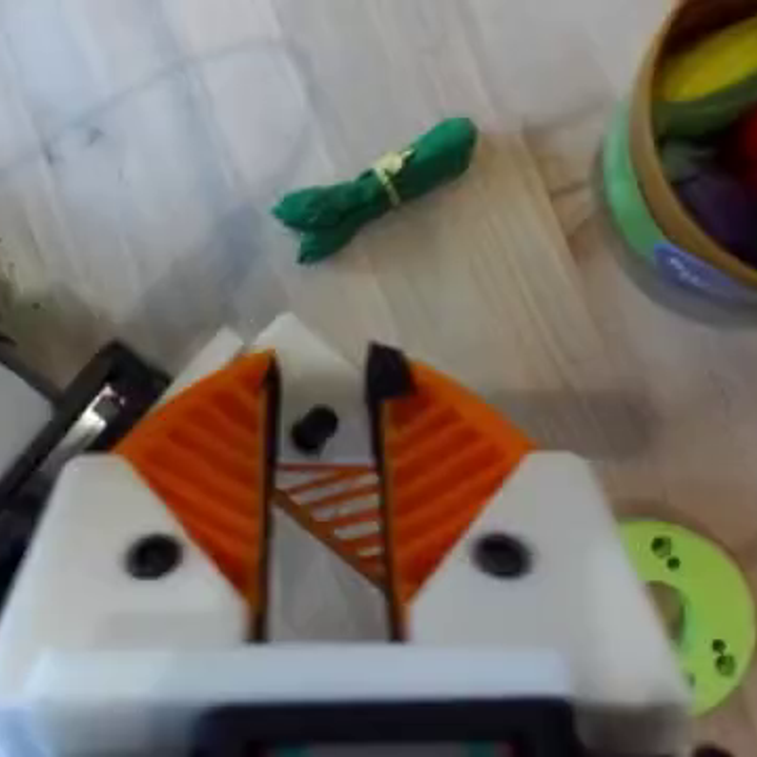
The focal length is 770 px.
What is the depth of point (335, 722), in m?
0.104
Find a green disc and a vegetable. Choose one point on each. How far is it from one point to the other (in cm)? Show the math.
Green disc: at (690, 610), depth ≈ 35.0 cm
Vegetable: at (379, 177), depth ≈ 37.2 cm
Offset in the image plane ≈ 24.6 cm
Depth offset = 37.2 − 35.0 = 2.2 cm
Distance = √(offset in the image plane² + depth offset²) = √(24.6² + 2.2²) = 24.7 cm
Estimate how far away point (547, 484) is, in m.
0.152
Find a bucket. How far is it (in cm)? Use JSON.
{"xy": [701, 274], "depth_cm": 31.2}
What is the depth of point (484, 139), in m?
0.395
